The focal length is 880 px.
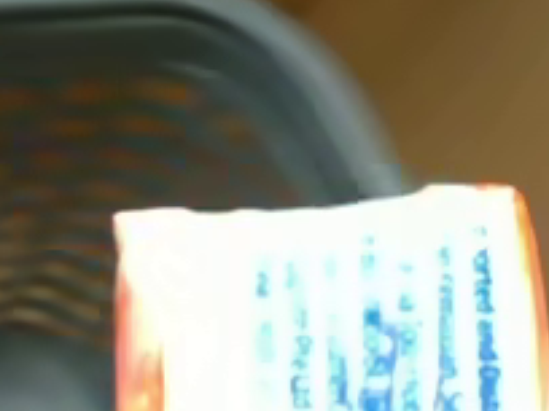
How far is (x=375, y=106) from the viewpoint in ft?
2.438

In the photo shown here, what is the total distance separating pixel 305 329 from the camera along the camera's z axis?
0.068 metres

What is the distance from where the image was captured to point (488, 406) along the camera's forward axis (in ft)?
0.216

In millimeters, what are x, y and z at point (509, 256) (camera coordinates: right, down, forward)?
(19, 4, 69)

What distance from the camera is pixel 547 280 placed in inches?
24.22

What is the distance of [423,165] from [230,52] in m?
0.370

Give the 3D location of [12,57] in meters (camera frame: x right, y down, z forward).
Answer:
(-0.094, -0.054, 0.328)

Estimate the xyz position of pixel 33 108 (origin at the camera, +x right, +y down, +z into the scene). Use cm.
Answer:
(-9.4, -3.8, 35.8)

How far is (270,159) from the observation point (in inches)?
15.05

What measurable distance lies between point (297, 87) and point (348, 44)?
322 mm

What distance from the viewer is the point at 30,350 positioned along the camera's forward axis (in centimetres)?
50.7

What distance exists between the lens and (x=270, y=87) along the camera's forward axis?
0.373 metres

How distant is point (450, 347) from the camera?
67mm

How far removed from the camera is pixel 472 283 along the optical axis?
0.224 feet
